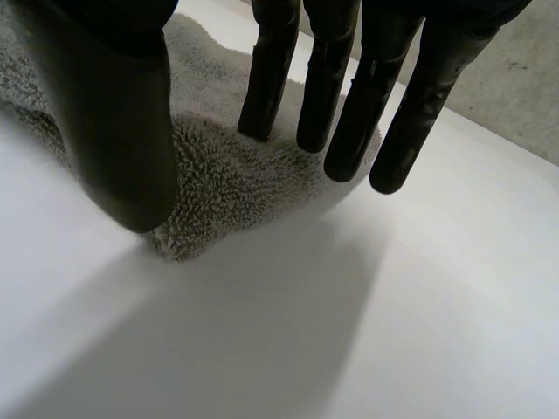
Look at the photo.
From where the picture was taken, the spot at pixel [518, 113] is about 59.8 centimeters away.
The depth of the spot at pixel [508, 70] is 58.1 centimeters.
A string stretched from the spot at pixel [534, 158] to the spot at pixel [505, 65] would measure 16.5 centimeters.
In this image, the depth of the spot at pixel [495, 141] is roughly 59.0 centimeters.
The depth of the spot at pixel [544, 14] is 53.4 centimeters.
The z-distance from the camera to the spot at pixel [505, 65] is 58.0 centimeters.
